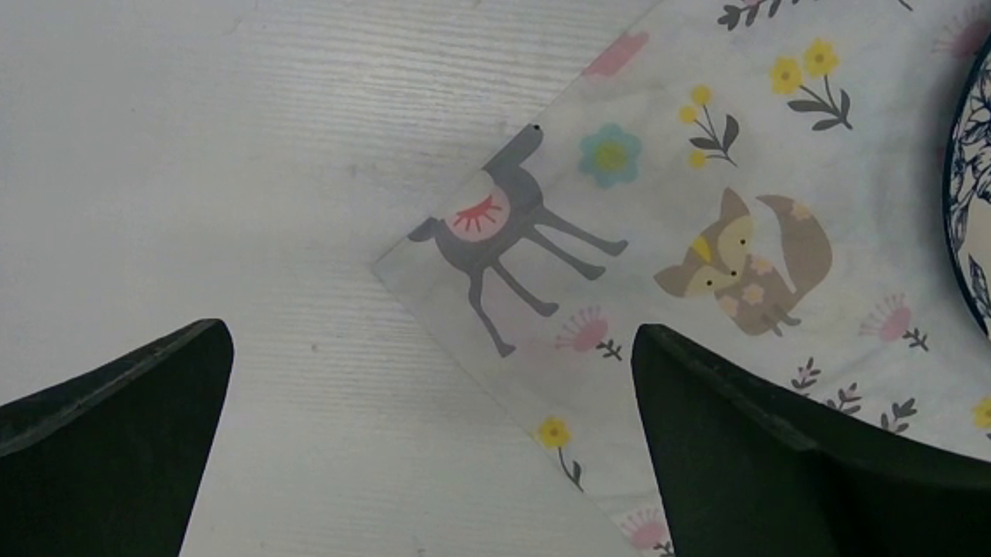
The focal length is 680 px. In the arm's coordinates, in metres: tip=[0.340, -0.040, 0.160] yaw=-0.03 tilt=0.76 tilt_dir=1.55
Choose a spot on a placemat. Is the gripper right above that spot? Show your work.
Placemat: pixel (732, 181)
Spot straight below the gripper: (448, 256)
Gap right in the picture ~ 0.117 m
Gap up in the picture ~ 0.033 m
Picture right, in the arm's axes = (cos(yaw), sin(yaw)) = (cos(-0.03), sin(-0.03)) = (1.000, -0.030)
Picture up, in the arm's axes = (-sin(yaw), cos(yaw)) = (0.030, 1.000)
Move = gap right * picture right + gap up * picture up = 0.117 * (1.000, -0.030) + 0.033 * (0.030, 1.000) = (0.118, 0.029) m
New position = tip + move = (0.340, -0.040) + (0.118, 0.029) = (0.458, -0.011) m
Length of the move = sqrt(0.118**2 + 0.029**2) = 0.122 m
Lined up (within 0.02 m)? 0.122 >= 0.02, so no
